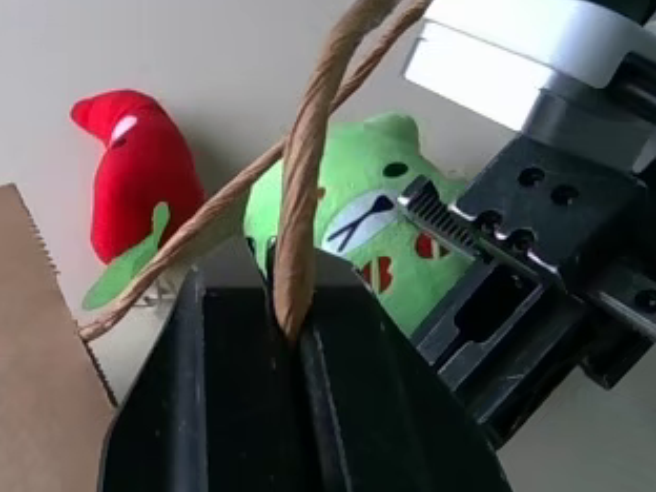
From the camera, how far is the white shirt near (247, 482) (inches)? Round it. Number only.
no white shirt in this image
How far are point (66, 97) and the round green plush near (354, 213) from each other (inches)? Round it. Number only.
7
